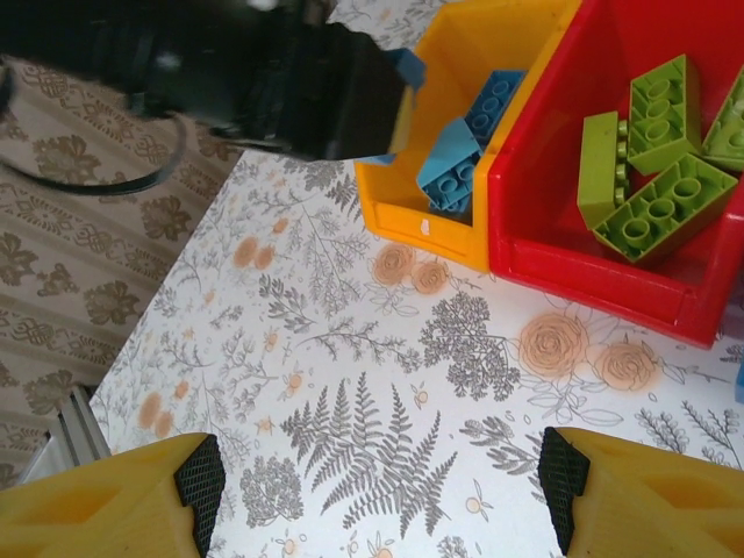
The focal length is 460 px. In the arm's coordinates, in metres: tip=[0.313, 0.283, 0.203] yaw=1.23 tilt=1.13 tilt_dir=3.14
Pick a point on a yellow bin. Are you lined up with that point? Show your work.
Yellow bin: at (477, 37)
Going straight down, the gripper lands at: (596, 519)
Error right in the image ≈ 0.015 m (as if seen from straight overhead; perspective puts the point's pixel left of the landing spot)
Error up in the image ≈ 0.320 m
Image right, in the arm's axes = (cos(yaw), sin(yaw)) = (cos(1.23), sin(1.23)) = (0.334, 0.942)
Image up, in the arm's axes = (-sin(yaw), cos(yaw)) = (-0.942, 0.334)
Move = error right × image right + error up × image up = 0.015 × (0.334, 0.942) + 0.320 × (-0.942, 0.334) = (-0.296, 0.121) m
Goal = tip + move = (0.313, 0.283) + (-0.296, 0.121) = (0.017, 0.404) m
Distance to move = √((-0.296)² + 0.121²) = 0.320 m
Lined up (within 0.02 m)? 0.320 ≥ 0.02, so no
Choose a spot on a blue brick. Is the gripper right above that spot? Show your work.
Blue brick: at (489, 107)
Going straight down, the gripper lands at: (596, 519)
Error right in the image ≈ 0.004 m
Error up in the image ≈ 0.281 m
Image right, in the arm's axes = (cos(yaw), sin(yaw)) = (cos(1.23), sin(1.23)) = (0.334, 0.942)
Image up, in the arm's axes = (-sin(yaw), cos(yaw)) = (-0.942, 0.334)
Move = error right × image right + error up × image up = 0.004 × (0.334, 0.942) + 0.281 × (-0.942, 0.334) = (-0.263, 0.098) m
Goal = tip + move = (0.313, 0.283) + (-0.263, 0.098) = (0.050, 0.381) m
Distance to move = √((-0.263)² + 0.098²) = 0.281 m
Lined up (within 0.02 m)? 0.281 ≥ 0.02, so no
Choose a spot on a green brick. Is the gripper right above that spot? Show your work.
Green brick: at (665, 95)
Going straight down, the gripper lands at: (596, 519)
Error right in the image ≈ 0.104 m
Error up in the image ≈ 0.210 m
Image right, in the arm's axes = (cos(yaw), sin(yaw)) = (cos(1.23), sin(1.23)) = (0.334, 0.942)
Image up, in the arm's axes = (-sin(yaw), cos(yaw)) = (-0.942, 0.334)
Move = error right × image right + error up × image up = 0.104 × (0.334, 0.942) + 0.210 × (-0.942, 0.334) = (-0.163, 0.168) m
Goal = tip + move = (0.313, 0.283) + (-0.163, 0.168) = (0.150, 0.451) m
Distance to move = √((-0.163)² + 0.168²) = 0.234 m
Lined up (within 0.02 m)? 0.234 ≥ 0.02, so no
